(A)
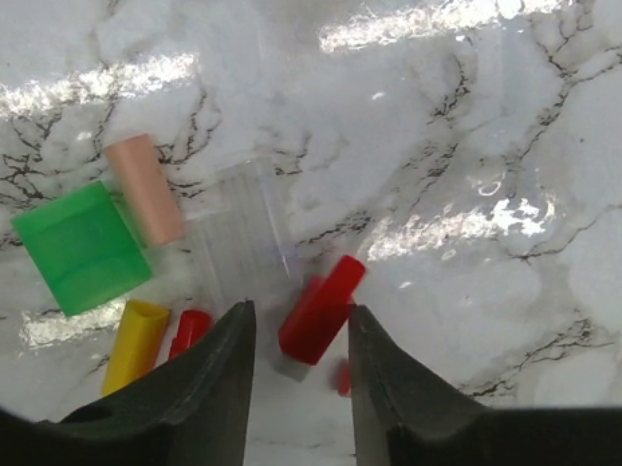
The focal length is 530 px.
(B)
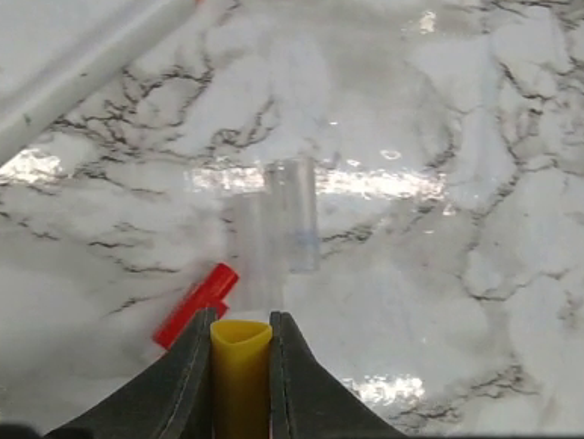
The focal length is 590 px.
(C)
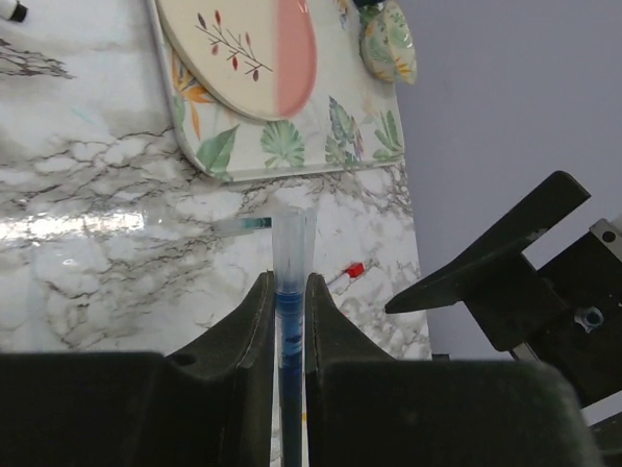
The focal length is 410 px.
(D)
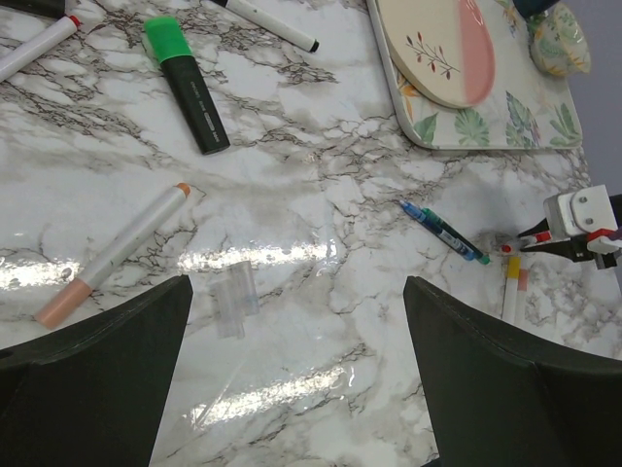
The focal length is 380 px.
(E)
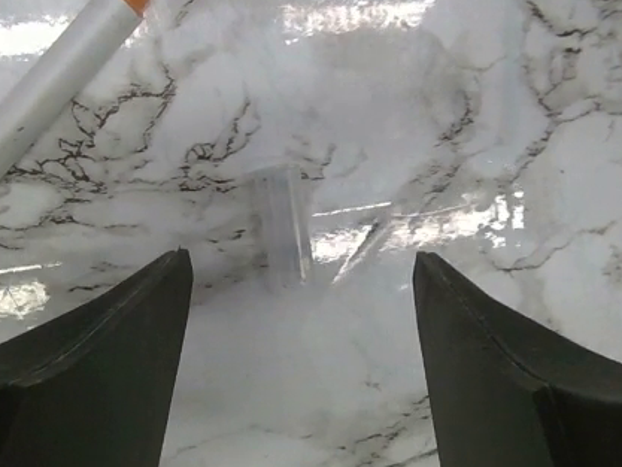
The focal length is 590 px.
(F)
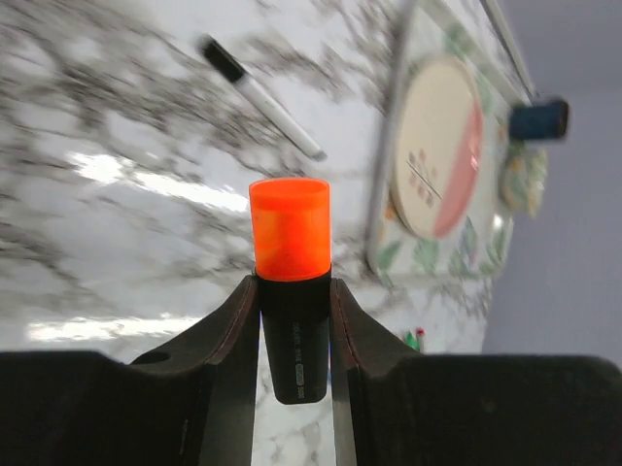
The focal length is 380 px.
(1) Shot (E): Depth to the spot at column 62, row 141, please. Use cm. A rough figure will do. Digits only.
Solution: 17
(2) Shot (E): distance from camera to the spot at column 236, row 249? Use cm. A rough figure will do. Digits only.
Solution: 19
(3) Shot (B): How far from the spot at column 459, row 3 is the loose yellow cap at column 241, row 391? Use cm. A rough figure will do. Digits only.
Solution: 20
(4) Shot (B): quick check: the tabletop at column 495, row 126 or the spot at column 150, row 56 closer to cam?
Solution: spot at column 150, row 56
